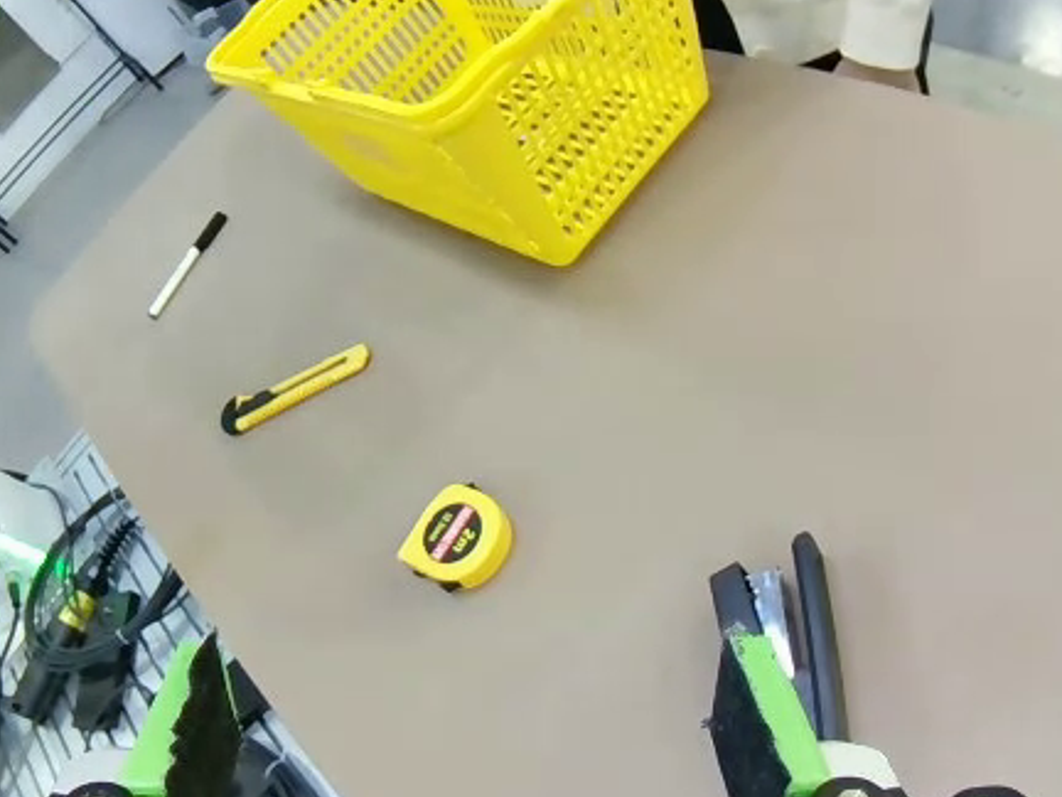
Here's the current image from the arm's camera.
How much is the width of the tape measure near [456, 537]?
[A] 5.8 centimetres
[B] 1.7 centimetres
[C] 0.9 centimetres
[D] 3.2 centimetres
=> A
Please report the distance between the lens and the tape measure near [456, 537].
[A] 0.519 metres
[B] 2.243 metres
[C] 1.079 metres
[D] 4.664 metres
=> A
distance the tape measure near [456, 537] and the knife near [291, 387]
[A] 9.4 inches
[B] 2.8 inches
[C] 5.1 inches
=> A
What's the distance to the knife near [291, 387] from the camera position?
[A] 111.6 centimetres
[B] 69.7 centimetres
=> B
